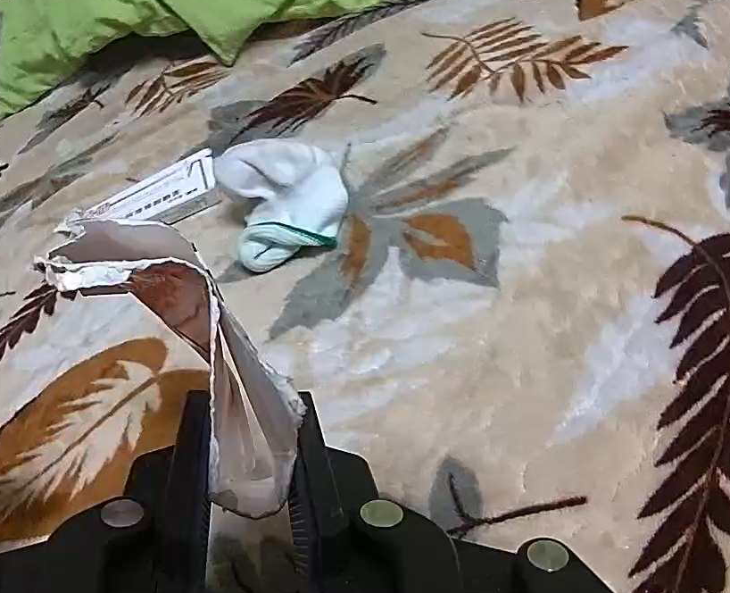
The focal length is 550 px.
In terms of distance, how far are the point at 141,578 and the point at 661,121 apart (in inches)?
12.99

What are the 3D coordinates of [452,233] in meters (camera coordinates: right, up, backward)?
(0.044, 0.031, -0.273)

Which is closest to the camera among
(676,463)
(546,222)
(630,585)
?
(630,585)

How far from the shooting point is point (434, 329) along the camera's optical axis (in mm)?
236

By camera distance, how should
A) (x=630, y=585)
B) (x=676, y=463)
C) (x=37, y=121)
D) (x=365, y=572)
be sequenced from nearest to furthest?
1. (x=365, y=572)
2. (x=630, y=585)
3. (x=676, y=463)
4. (x=37, y=121)

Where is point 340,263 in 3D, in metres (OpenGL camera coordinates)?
(-0.013, 0.017, -0.284)

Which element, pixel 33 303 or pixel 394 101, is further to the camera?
pixel 394 101

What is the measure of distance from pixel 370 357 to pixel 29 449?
0.179 meters

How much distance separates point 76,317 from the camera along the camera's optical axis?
0.309 meters

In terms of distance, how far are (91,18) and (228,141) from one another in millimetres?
315

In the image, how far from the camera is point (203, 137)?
0.423 meters

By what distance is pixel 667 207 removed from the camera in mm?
238

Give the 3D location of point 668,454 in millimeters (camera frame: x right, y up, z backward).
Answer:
(107, -54, -163)

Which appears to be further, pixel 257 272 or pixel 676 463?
pixel 257 272

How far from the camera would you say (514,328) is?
0.222 m

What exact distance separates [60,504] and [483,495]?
0.594 feet

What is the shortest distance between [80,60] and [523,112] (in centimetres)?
56.7

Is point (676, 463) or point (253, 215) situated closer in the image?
point (676, 463)

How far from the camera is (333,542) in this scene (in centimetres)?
7.2

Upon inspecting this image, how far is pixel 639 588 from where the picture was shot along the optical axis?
0.137 m

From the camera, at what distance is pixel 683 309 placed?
0.199 meters

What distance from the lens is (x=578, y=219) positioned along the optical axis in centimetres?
25.3

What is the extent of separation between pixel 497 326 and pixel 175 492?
0.563 feet
